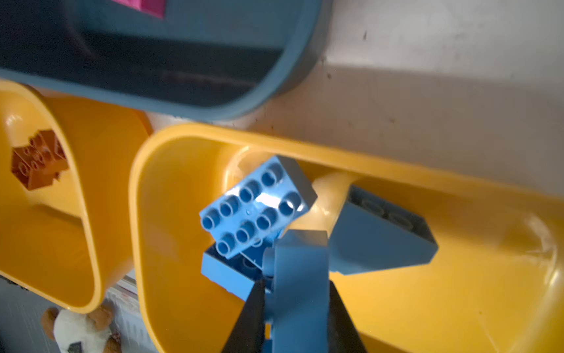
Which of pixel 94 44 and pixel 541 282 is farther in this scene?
pixel 94 44

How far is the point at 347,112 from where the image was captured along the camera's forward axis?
132mm

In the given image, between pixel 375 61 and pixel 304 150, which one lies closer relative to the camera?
pixel 304 150

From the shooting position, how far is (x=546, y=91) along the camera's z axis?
0.316 ft

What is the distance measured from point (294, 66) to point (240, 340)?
0.081 m

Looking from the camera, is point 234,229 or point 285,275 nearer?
point 285,275

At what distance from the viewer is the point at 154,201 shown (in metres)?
0.135

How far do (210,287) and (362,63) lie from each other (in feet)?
0.631

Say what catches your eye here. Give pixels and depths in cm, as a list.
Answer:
- blue lego (300,278): 7.8 cm

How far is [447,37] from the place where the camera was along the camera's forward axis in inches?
4.11

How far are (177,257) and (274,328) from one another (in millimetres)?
110

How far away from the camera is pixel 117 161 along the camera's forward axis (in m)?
0.164

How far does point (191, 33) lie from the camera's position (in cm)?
15.4

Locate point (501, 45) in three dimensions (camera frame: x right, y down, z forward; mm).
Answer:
(106, -59, 98)

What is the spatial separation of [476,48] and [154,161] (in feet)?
0.559

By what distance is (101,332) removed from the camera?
0.292m

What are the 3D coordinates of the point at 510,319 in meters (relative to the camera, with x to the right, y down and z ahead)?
(0.135, 0.079, 0.127)

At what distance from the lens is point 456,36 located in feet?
0.338
